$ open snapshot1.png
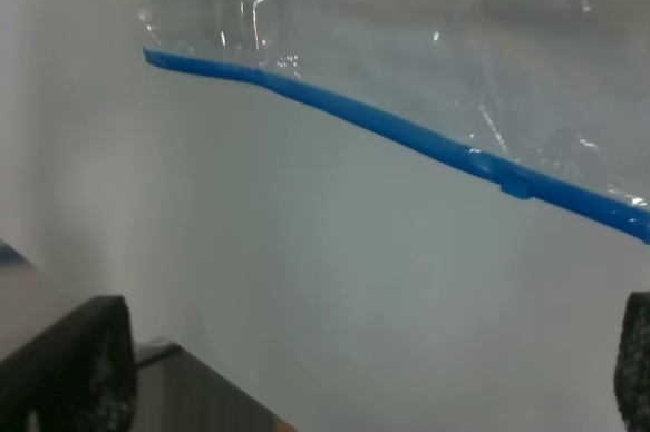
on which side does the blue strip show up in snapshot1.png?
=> right
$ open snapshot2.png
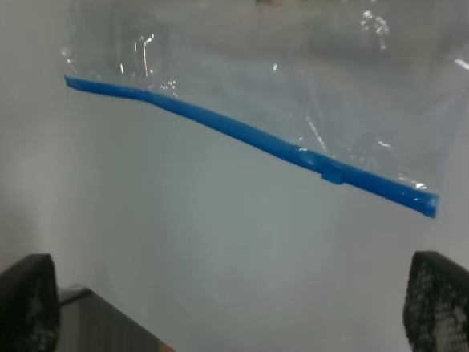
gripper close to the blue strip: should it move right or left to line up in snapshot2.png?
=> right
